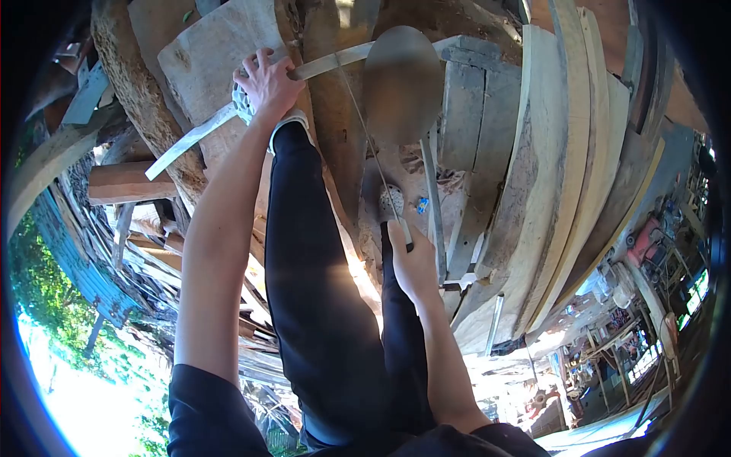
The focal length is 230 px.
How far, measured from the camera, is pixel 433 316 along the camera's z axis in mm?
342

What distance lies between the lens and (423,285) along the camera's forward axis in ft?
1.15

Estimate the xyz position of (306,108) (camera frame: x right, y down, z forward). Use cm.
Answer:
(-14.3, -30.0, 48.7)

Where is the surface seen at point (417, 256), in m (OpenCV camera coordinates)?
(0.079, 0.035, 0.356)

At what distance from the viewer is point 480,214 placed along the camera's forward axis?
420mm

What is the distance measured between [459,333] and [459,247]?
25.0 cm

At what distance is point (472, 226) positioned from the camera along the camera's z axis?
17.42 inches

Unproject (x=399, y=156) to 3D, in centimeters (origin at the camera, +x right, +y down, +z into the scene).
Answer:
(14.2, -34.2, 98.4)

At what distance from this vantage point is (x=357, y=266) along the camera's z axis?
3.026 feet

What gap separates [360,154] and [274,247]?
20.41 inches

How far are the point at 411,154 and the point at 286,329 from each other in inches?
36.28

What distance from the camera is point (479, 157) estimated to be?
34.7 centimetres

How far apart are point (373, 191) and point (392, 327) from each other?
627 mm

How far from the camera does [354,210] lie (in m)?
0.87

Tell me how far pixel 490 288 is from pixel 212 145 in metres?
0.74

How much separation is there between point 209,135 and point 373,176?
72.2 centimetres

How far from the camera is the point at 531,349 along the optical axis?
3.36 meters

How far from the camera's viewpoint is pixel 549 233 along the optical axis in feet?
1.06
